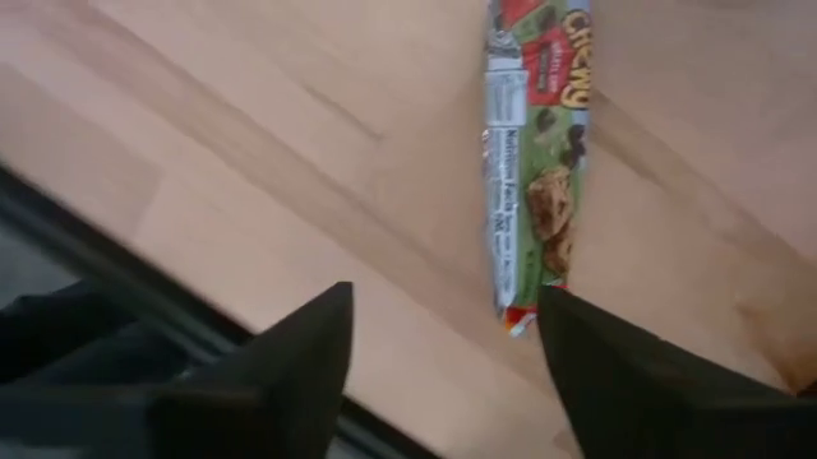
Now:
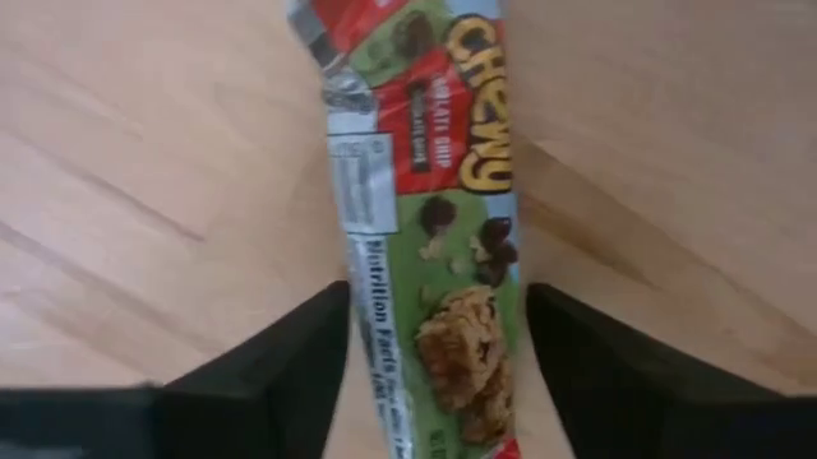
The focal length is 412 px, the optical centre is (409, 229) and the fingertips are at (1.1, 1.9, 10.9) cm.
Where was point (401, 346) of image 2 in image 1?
[518, 194]
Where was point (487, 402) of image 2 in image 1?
[558, 244]
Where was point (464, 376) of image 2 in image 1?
[549, 220]
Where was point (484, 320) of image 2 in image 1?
[563, 188]
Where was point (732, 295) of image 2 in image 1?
[708, 192]
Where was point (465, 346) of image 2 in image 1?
[552, 201]
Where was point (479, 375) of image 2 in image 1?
[557, 222]
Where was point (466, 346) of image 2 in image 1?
[552, 201]
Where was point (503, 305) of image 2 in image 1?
[574, 182]
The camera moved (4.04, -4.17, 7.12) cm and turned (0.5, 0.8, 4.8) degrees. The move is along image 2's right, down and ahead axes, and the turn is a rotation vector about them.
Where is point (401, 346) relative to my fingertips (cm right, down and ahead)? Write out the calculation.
Match in image 1: (518, 194)
Lens distortion: small
Corrected for the turn = (518, 194) rotated by (-0.5, -0.8, -4.8) degrees = (509, 189)
Shift in y = 189 - 346 = -157 px
Pixels from centre = 189 - 229 = -40 px
Depth = (focal length × move down - pixels from centre × move ahead) / shift = (412 × (-4.17) - (-40) × 7.12) / (-157) = (-1718.04 - (-284.8)) / (-157) = -1433.24 / (-157) = 9.1 cm
Right of the camera = (x - centre x) × depth / focal length = (401 - 409) × 9.1 / 412 = -0.2 cm
Down from the camera = (y - centre y) × depth / focal length = (346 - 229) × 9.1 / 412 = 2.6 cm
Offset = (right, down, depth) - fingertips = (-0.2, 2.6, 9.1) - (1.1, 1.9, 10.9) = (-1.3, 0.7, -1.8) cm
Is that point where the fingertips would close? yes
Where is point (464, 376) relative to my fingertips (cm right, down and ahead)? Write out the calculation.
Match in image 1: (549, 220)
Lens distortion: small
Corrected for the turn = (549, 220) rotated by (-0.5, -0.8, -4.8) degrees = (541, 212)
Shift in y = 212 - 376 = -164 px
Pixels from centre = 212 - 229 = -17 px
Depth = (focal length × move down - pixels from centre × move ahead) / shift = (412 × (-4.17) - (-17) × 7.12) / (-164) = (-1718.04 - (-121.04)) / (-164) = -1597 / (-164) = 9.7 cm
Right of the camera = (x - centre x) × depth / focal length = (464 - 409) × 9.7 / 412 = 1.3 cm
Down from the camera = (y - centre y) × depth / focal length = (376 - 229) × 9.7 / 412 = 3.5 cm
Offset = (right, down, depth) - fingertips = (1.3, 3.5, 9.7) - (1.1, 1.9, 10.9) = (0.2, 1.6, -1.2) cm
Is that point where the fingertips would close? maybe
